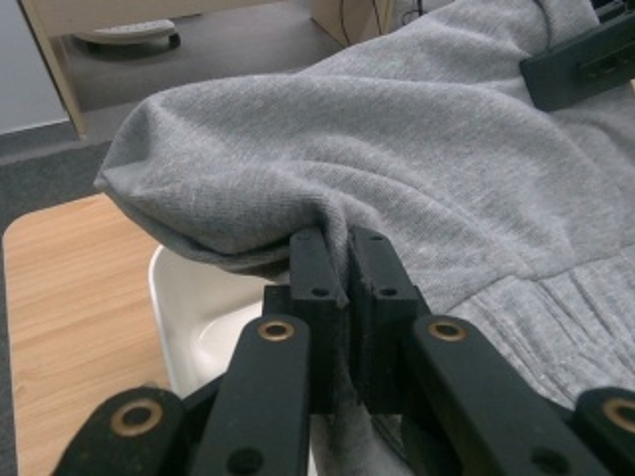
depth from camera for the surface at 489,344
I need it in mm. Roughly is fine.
It's roughly 69 mm from the lens.
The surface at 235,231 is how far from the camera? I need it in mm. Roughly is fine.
I'd estimate 116 mm.
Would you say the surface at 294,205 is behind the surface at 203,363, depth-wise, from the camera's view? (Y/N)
N
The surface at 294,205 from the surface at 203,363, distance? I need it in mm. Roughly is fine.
I'd say 222 mm.
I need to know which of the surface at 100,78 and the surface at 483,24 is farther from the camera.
The surface at 100,78 is farther.
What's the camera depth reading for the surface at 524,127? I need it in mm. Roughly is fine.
About 178 mm from the camera.
